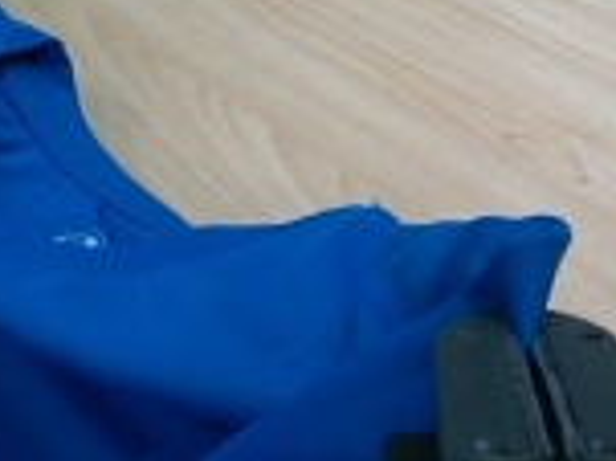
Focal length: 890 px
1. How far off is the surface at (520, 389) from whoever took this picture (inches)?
3.4 inches
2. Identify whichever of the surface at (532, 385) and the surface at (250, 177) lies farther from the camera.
The surface at (250, 177)
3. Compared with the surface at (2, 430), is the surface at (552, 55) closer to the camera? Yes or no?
No
